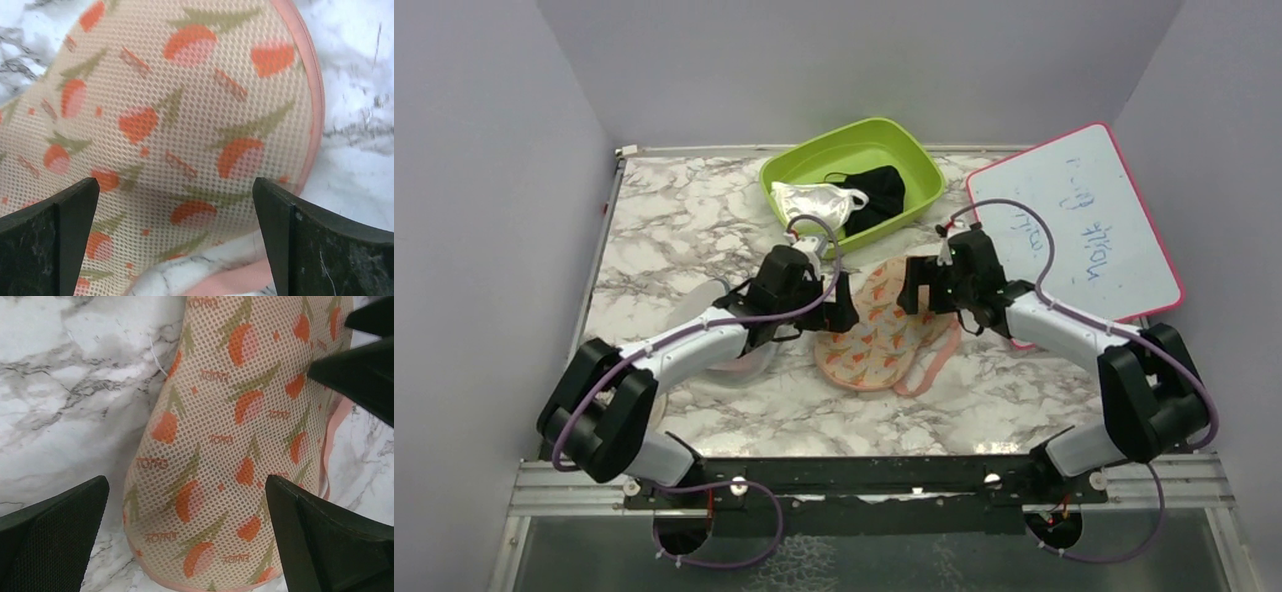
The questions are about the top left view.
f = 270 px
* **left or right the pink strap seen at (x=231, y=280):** right
